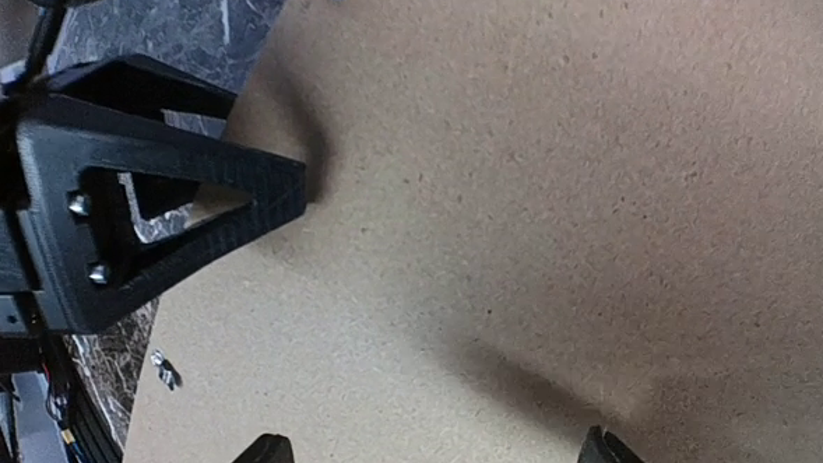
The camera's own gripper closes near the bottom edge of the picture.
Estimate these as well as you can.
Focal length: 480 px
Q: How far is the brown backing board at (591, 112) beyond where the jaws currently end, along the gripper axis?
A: 4.9 cm
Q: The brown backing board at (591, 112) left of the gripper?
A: No
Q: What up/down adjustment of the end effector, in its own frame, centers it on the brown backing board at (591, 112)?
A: 6.3 cm up
